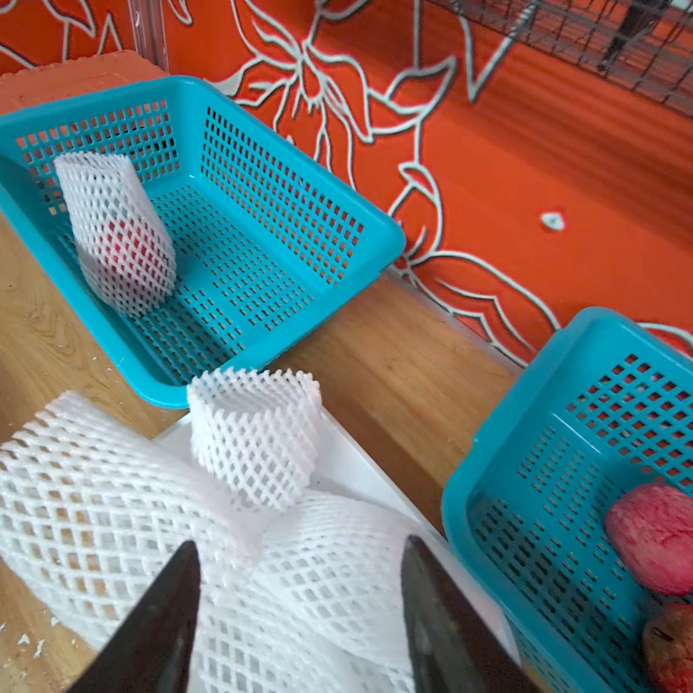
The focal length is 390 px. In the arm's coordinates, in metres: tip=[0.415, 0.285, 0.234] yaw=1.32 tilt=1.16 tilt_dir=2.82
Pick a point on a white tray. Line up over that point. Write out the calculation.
White tray: at (347, 472)
Spot straight below the gripper: (260, 625)
Error right in the image ≈ 0.056 m
Error up in the image ≈ 0.085 m
Image right, in the arm's axes = (cos(yaw), sin(yaw)) = (cos(1.32), sin(1.32)) = (0.248, 0.969)
Image up, in the arm's axes = (-sin(yaw), cos(yaw)) = (-0.969, 0.248)
Move = error right · image right + error up · image up = 0.056 · (0.248, 0.969) + 0.085 · (-0.969, 0.248) = (-0.068, 0.075) m
New position = tip + move = (0.415, 0.285) + (-0.068, 0.075) = (0.347, 0.360) m
Distance to move = √((-0.068)² + 0.075²) = 0.101 m
Lined up already (within 0.02 m)? 0.101 ≥ 0.02, so no
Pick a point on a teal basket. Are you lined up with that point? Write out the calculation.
Teal basket: at (282, 241)
Spot straight below the gripper: (260, 625)
Error right in the image ≈ 0.000 m
Error up in the image ≈ 0.356 m
Image right, in the arm's axes = (cos(yaw), sin(yaw)) = (cos(1.32), sin(1.32)) = (0.248, 0.969)
Image up, in the arm's axes = (-sin(yaw), cos(yaw)) = (-0.969, 0.248)
Move = error right · image right + error up · image up = 0.000 · (0.248, 0.969) + 0.356 · (-0.969, 0.248) = (-0.345, 0.088) m
New position = tip + move = (0.415, 0.285) + (-0.345, 0.088) = (0.070, 0.373) m
Distance to move = √((-0.345)² + 0.088²) = 0.356 m
Lined up (within 0.02 m)? 0.356 ≥ 0.02, so no
